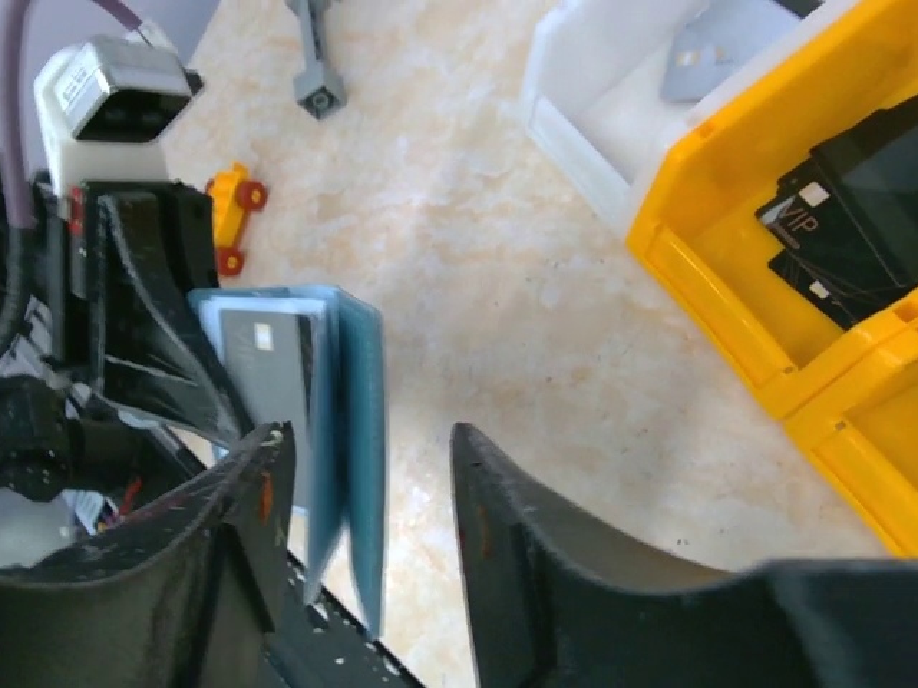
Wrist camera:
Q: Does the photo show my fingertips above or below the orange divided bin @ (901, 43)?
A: The fingertips appear below the orange divided bin @ (901, 43) in the photo.
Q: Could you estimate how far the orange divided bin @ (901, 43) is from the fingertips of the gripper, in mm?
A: Something like 310 mm.
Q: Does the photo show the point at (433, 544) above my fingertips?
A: No.
